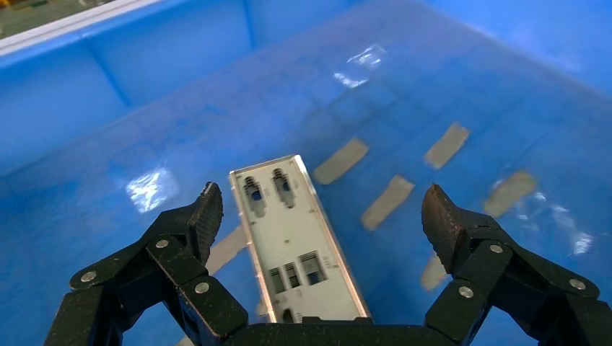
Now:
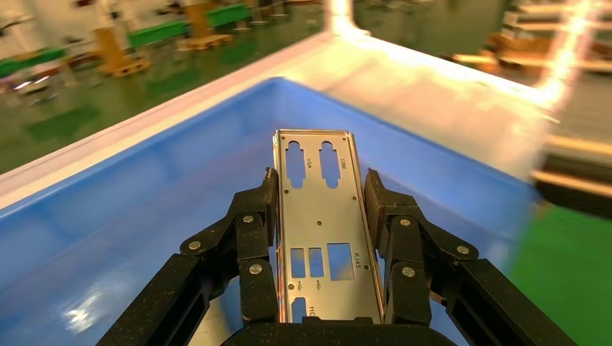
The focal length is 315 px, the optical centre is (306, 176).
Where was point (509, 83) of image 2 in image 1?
out of view
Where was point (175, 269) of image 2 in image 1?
on the gripper
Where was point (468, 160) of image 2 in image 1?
out of view
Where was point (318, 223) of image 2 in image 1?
moved
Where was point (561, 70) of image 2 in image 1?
out of view
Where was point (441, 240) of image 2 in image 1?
on the gripper
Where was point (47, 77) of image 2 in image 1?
out of view
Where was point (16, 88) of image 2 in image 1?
out of view
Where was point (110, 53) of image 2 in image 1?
out of view
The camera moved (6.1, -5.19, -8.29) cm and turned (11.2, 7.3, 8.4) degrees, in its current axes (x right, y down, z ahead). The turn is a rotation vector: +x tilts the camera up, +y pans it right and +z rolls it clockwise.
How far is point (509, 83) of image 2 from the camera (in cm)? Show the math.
Match in image 1: out of view, so can't triangulate
Depth by eye: about 60.7 cm
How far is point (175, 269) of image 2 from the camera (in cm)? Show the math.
Match in image 1: it moves with the camera, so can't triangulate
Depth by eye: about 9.4 cm
